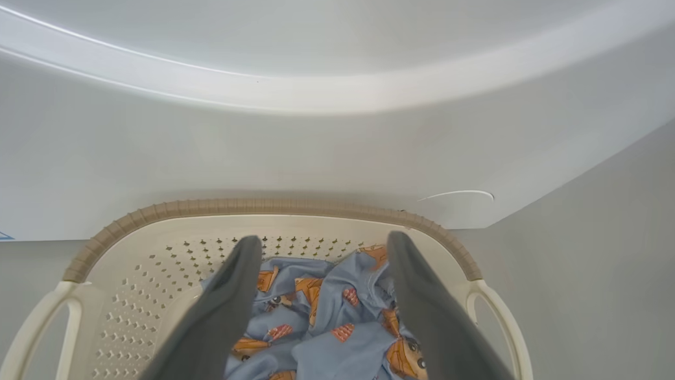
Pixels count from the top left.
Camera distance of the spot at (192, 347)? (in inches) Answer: Around 2.8 in
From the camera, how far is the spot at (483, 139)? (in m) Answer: Around 0.217 m
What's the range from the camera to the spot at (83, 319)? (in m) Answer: Around 0.189 m
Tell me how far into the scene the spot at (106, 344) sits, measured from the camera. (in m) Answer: Around 0.212 m
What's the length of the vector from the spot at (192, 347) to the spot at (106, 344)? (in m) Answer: Around 0.202 m
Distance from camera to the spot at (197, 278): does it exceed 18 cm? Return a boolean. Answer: True
